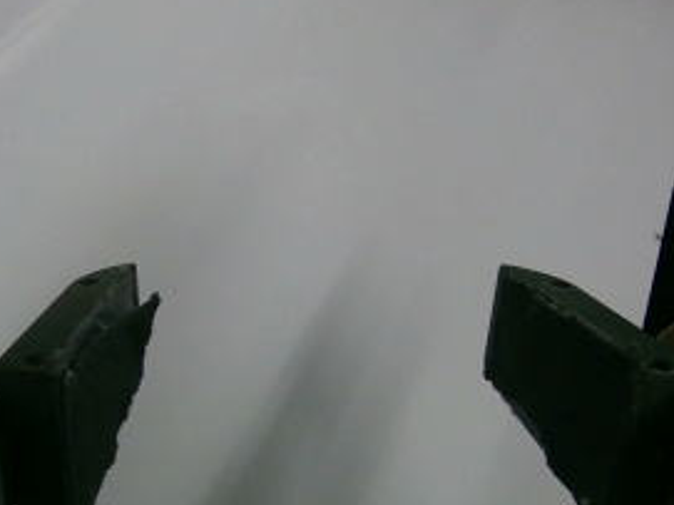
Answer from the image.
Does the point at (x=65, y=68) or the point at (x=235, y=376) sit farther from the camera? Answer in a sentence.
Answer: The point at (x=65, y=68) is further.
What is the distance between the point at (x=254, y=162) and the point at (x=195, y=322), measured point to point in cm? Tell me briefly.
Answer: About 6.8 centimetres, straight-line.
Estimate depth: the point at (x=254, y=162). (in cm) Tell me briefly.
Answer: About 20.5 centimetres.
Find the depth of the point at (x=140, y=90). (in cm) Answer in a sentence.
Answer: I'd say 21.2 centimetres.
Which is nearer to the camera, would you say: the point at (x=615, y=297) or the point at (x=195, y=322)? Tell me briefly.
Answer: The point at (x=195, y=322), I think.
